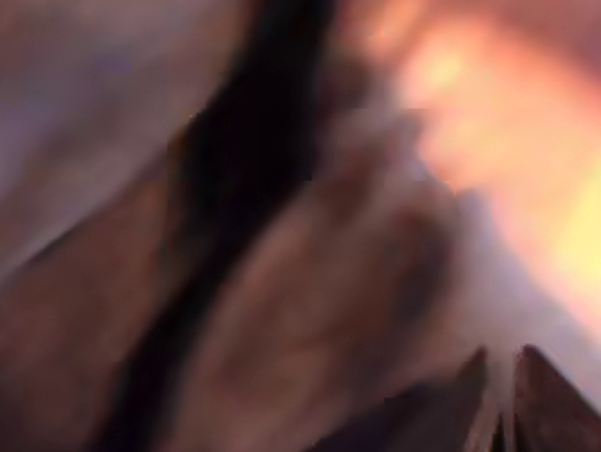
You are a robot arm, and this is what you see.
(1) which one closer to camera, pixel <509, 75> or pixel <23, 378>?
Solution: Pixel <23, 378>
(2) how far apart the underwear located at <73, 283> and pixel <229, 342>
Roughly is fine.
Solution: About 3 cm
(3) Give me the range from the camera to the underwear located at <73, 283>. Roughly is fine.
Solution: About 18 cm
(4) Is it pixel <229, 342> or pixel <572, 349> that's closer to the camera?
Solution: Pixel <229, 342>
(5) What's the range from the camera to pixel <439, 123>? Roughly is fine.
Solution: About 24 cm
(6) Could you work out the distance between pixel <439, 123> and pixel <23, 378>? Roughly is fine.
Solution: About 11 cm
